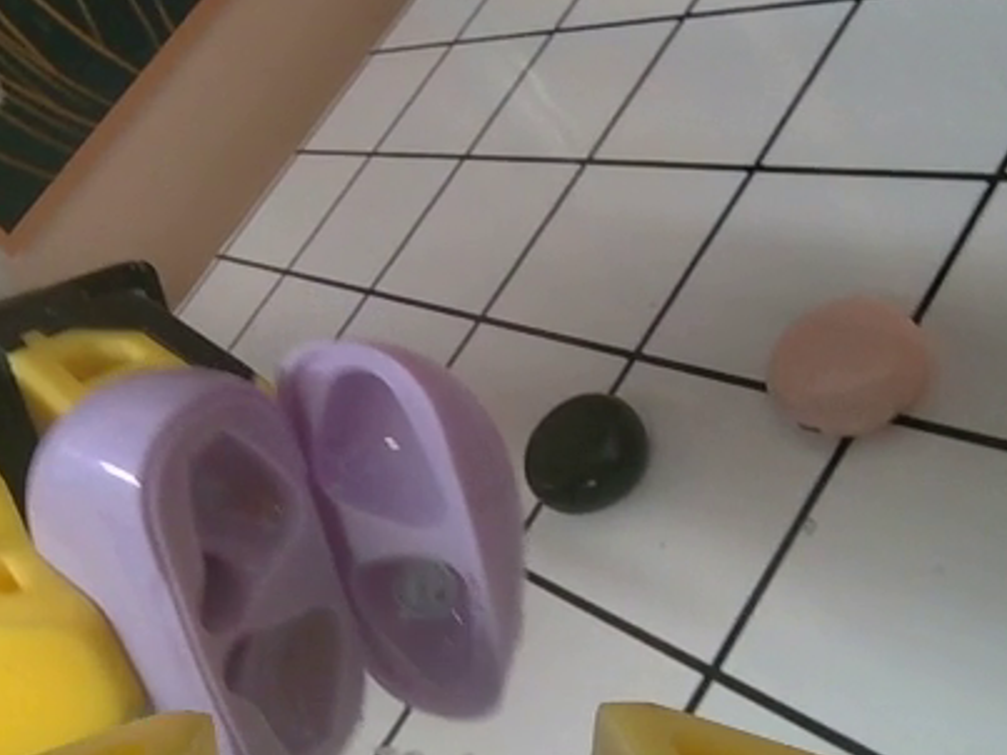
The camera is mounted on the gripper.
Does the lavender charging case measure less than 2.6 in from side to side? Write 1 for yes and 0 for no. Answer: 1
Find the distance between the lavender charging case and the camera. Use inches. Roughly is fine. Answer: Somewhere near 4 in.
